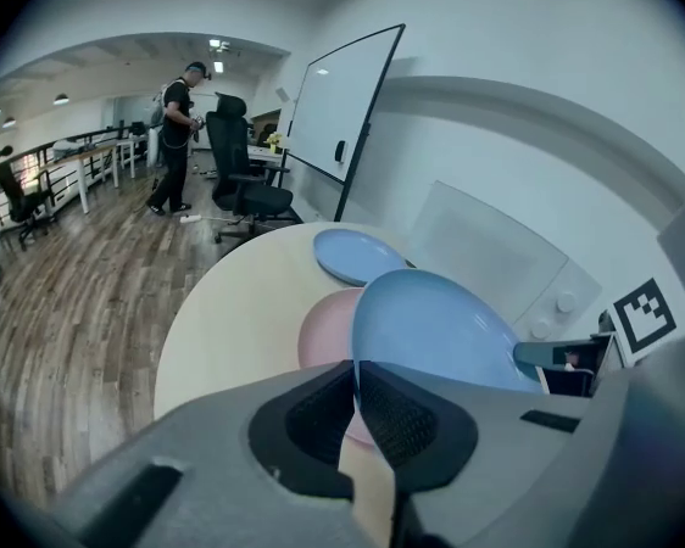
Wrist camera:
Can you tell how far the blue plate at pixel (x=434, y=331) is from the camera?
18.6 cm
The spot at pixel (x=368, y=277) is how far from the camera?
42.3 cm
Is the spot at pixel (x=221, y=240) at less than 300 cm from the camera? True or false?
true
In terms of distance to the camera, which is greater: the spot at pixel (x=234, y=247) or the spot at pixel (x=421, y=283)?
the spot at pixel (x=234, y=247)
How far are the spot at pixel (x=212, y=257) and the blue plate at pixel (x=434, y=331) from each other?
166.4 cm
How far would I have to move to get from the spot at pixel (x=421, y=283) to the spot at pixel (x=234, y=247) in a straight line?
153.3 cm
